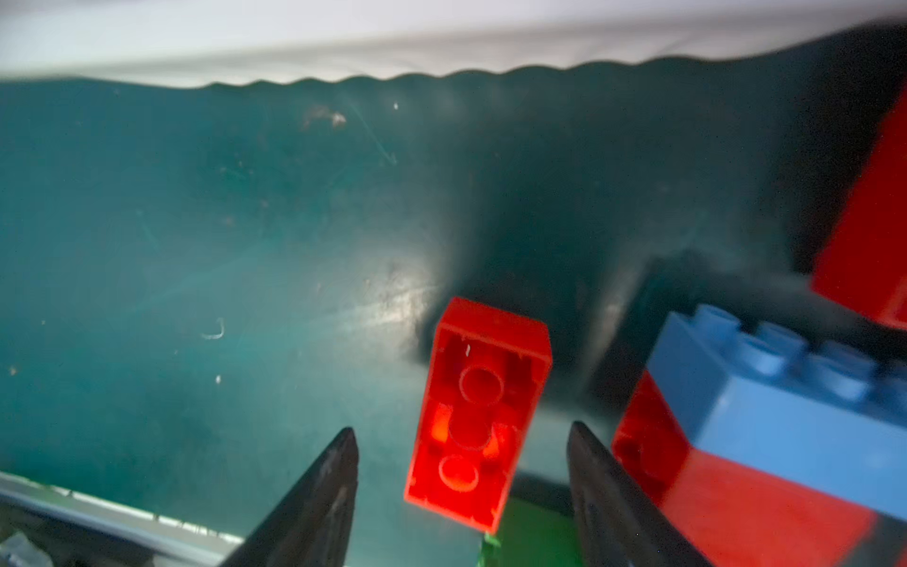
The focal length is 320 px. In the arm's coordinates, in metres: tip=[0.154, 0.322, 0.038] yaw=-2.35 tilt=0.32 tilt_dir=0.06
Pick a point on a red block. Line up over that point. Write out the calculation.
Red block: at (489, 367)
Going straight down, the gripper lands at: (455, 432)
Offset right in the image ≈ 0.009 m
Offset up in the image ≈ 0.022 m
Image right, in the arm's axes = (cos(yaw), sin(yaw)) = (cos(-2.35), sin(-2.35)) = (-0.703, -0.711)
Image up, in the arm's axes = (-sin(yaw), cos(yaw)) = (0.711, -0.703)
Move = offset right × image right + offset up × image up = 0.009 × (-0.703, -0.711) + 0.022 × (0.711, -0.703) = (0.009, -0.022) m
Target = tip + move = (0.154, 0.322) + (0.009, -0.022) = (0.163, 0.300) m
Length of the move = √(0.009² + (-0.022)²) = 0.024 m
Lined up before the move (within 0.02 m)? 0.024 ≥ 0.02, so no
